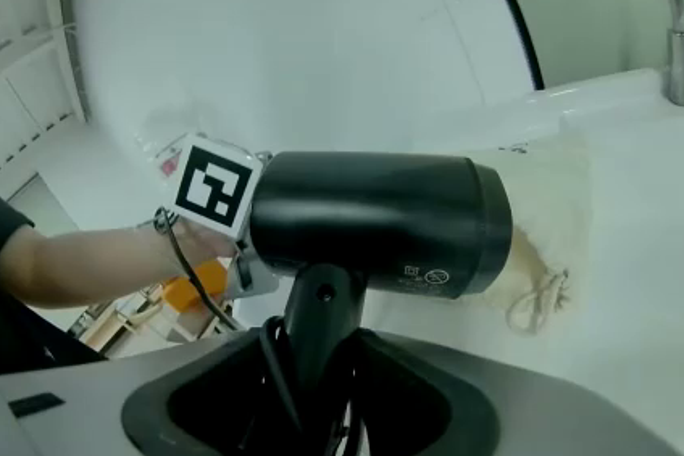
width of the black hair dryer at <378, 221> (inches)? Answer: 2.5 inches
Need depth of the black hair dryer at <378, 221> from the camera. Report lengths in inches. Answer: 4.1 inches
